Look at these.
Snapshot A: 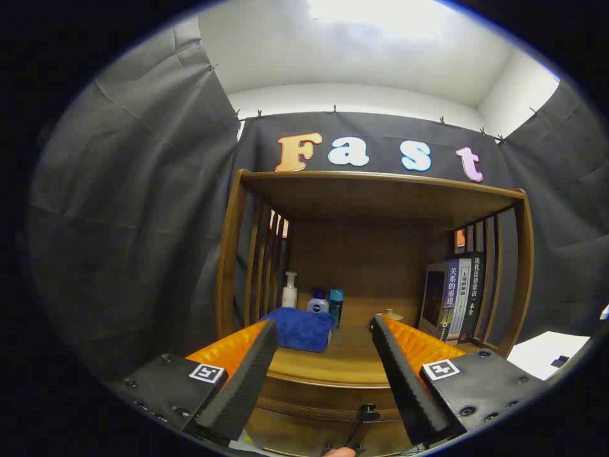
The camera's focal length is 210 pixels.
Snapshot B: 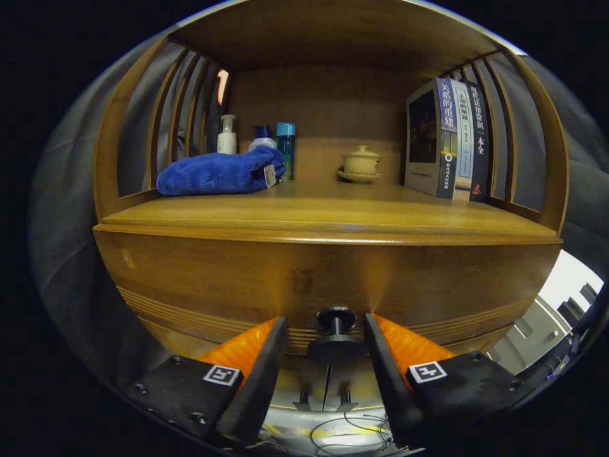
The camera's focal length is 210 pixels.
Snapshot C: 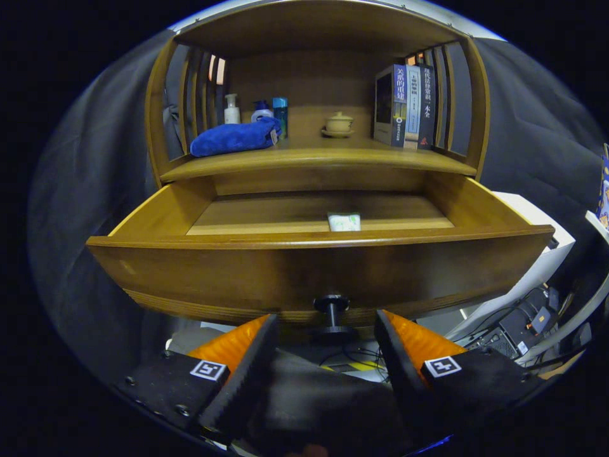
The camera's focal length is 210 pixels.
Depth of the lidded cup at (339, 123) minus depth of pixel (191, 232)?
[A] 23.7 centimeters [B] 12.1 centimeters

[B]

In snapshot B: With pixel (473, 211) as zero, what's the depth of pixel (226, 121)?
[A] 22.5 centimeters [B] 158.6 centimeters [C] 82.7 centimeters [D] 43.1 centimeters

[A]

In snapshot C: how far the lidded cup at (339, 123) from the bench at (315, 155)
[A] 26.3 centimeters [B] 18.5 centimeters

[A]

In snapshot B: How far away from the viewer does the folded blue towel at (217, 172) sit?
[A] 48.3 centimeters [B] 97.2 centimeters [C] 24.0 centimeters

[C]

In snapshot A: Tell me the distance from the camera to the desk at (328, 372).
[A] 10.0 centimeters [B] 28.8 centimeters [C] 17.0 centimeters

[B]

